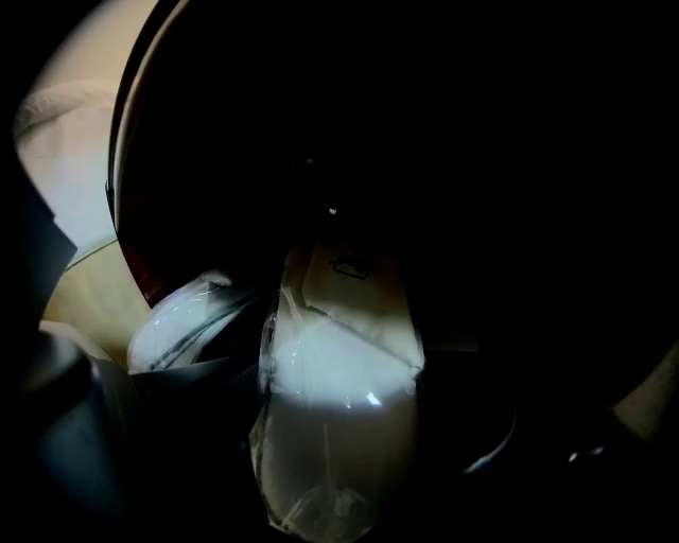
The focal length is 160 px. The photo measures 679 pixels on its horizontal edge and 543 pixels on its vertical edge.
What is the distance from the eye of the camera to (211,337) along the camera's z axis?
155mm

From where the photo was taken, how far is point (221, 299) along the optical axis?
0.561 ft

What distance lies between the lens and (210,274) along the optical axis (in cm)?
17.4

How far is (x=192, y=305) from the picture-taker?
149mm
